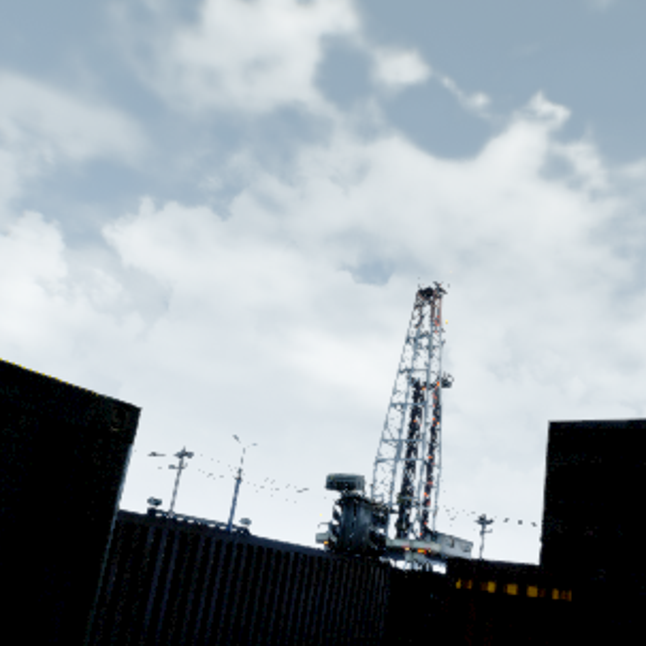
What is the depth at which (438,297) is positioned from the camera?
77600 millimetres

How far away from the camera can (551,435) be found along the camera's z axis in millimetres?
13233

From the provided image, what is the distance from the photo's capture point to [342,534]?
31.7m

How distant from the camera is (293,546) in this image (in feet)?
48.0

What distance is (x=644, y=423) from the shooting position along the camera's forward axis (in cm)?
1227
